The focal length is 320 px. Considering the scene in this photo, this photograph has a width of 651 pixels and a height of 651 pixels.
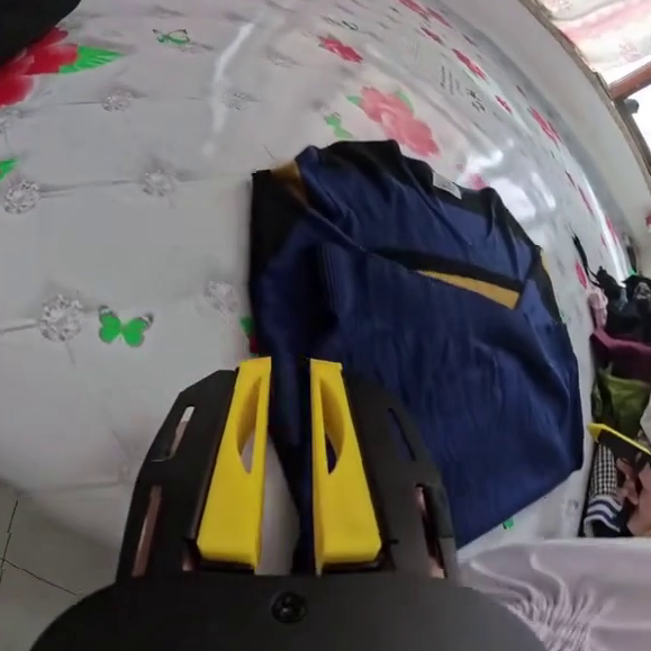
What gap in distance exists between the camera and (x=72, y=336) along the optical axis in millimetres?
181

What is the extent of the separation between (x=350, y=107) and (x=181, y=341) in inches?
16.29

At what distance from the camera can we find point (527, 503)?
37.3 centimetres

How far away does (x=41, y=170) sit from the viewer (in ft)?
0.640

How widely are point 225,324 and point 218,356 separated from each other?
2.7 cm

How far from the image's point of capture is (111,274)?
209 mm

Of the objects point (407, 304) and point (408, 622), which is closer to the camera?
point (408, 622)

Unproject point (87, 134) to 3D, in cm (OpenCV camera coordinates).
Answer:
(-22.4, -19.6, 22.4)

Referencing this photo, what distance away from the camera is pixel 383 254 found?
0.334 meters

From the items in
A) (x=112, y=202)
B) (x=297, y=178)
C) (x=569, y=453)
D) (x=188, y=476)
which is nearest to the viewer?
(x=188, y=476)

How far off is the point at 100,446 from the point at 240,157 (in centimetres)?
29.1

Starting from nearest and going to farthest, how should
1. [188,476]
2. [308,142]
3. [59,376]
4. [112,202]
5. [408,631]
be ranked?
1. [408,631]
2. [188,476]
3. [59,376]
4. [112,202]
5. [308,142]

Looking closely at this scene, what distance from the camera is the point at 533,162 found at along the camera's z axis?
2.690 ft

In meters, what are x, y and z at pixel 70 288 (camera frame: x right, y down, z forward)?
(-0.190, -0.034, 0.189)

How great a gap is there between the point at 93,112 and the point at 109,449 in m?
0.326

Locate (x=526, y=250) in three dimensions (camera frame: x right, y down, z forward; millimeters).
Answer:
(392, -154, 545)

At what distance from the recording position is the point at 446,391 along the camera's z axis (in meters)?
0.333

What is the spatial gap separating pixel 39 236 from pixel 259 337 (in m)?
0.206

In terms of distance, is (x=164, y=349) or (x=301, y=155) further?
(x=301, y=155)

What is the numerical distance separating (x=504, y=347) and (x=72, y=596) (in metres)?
0.541

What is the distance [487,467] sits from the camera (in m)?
0.343

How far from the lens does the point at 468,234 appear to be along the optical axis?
17.28 inches

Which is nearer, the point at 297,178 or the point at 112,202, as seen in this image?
the point at 112,202
